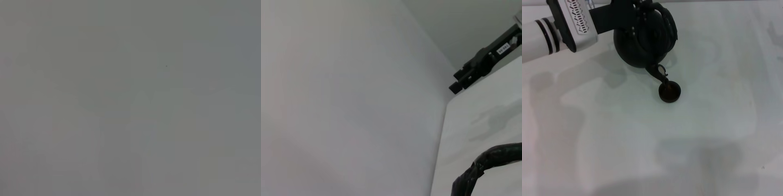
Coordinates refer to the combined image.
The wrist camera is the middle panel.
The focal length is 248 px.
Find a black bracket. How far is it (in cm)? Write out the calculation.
Location: (483, 61)
Edge pixels: (479, 50), (493, 66)
Apparent size = √((493 - 479)² + (66 - 50)²) = 21 px
True size ≈ 4.2 cm
Distance = focal length × true size / apparent size = 248 × 4.2 / 21 = 49.6 cm
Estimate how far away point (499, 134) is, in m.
0.491
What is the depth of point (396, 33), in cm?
74.5
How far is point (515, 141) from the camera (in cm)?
44.0
